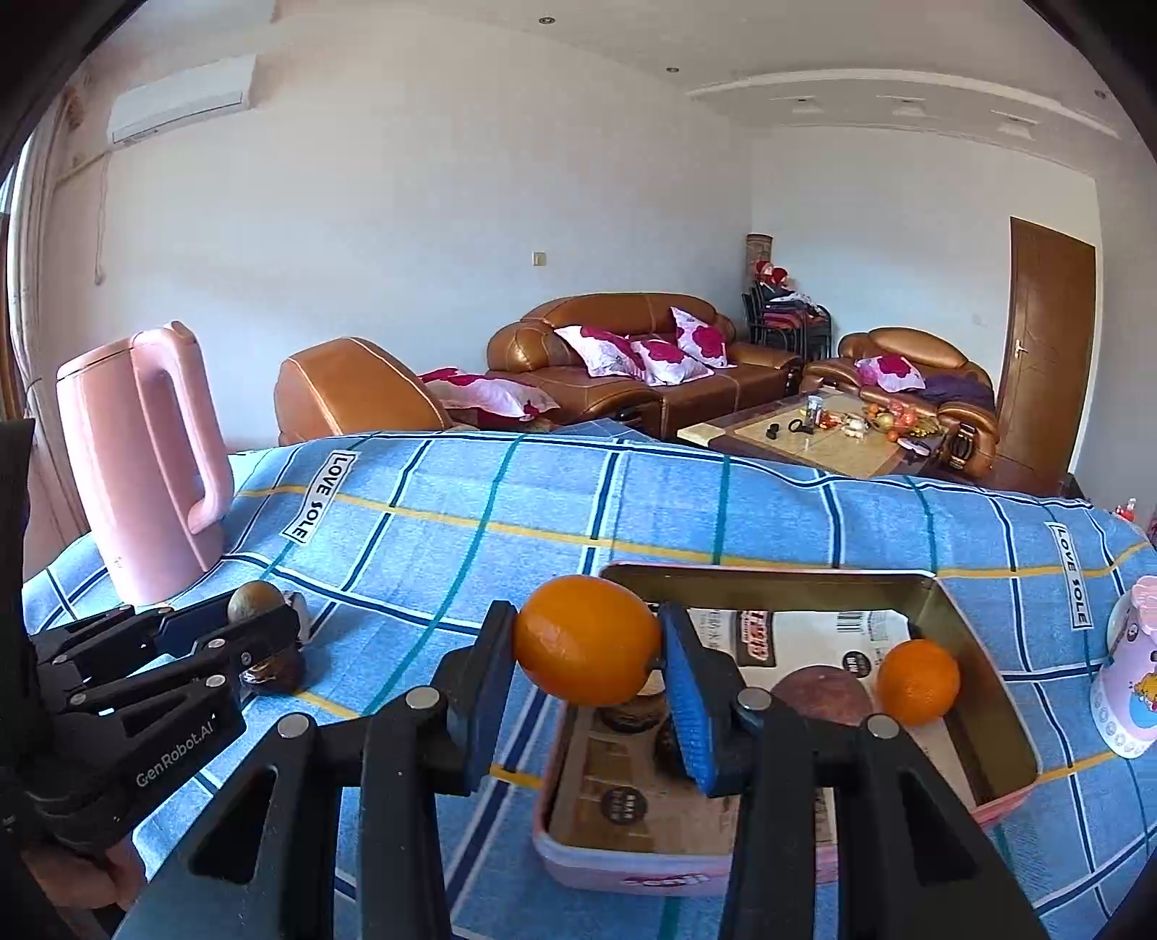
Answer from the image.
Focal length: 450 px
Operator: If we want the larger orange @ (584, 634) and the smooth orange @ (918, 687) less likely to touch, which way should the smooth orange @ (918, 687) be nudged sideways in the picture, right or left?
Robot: right
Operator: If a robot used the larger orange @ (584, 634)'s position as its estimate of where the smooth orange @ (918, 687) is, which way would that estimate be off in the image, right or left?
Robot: left
